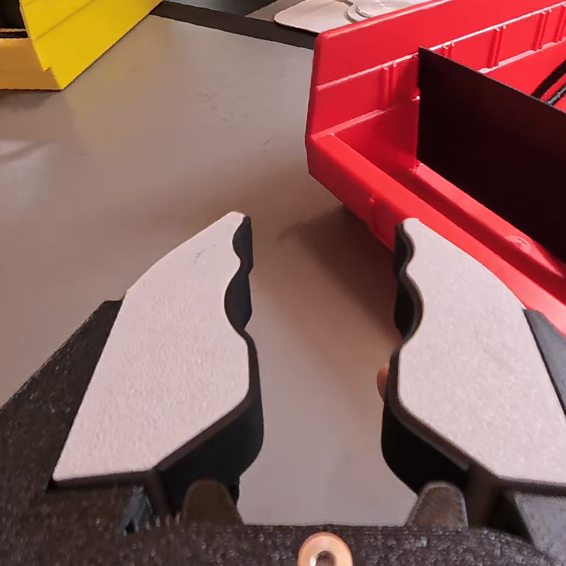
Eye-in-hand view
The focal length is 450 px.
What's the depth of the red bin at (x=459, y=38) in this frame? Report lengths in inches. Reply in plain English.
Answer:
In camera coordinates, the red bin at (x=459, y=38) has a depth of 10.0 inches.
Need depth of the white stand at (x=348, y=3) from the camera. Report lengths in inches. Reply in plain English.
Answer:
The estimated depth of the white stand at (x=348, y=3) from the camera is 20.6 inches.
Please give distance of the spot at pixel (x=356, y=186) from the red bin at (x=459, y=38). Report lengths in inches. Reply in plain English.
Answer:
Straight-line distance, the spot at pixel (x=356, y=186) to the red bin at (x=459, y=38): 5.0 inches.
How far off is the spot at pixel (x=463, y=120) from whoever took this picture? Report lengths in inches. Reply in plain English.
Answer:
The image puts the spot at pixel (x=463, y=120) at a depth of 9.3 inches.
How far is the white stand at (x=348, y=3) located from the spot at pixel (x=266, y=391)? Report lengths in inches. Reply in plain English.
Answer:
Measured point to point, the white stand at (x=348, y=3) and the spot at pixel (x=266, y=391) are 20.1 inches apart.
How far from the camera would you say the spot at pixel (x=356, y=186) is? Report lengths in inches. Reply in plain English.
Answer:
The spot at pixel (x=356, y=186) sits 8.7 inches from the camera.
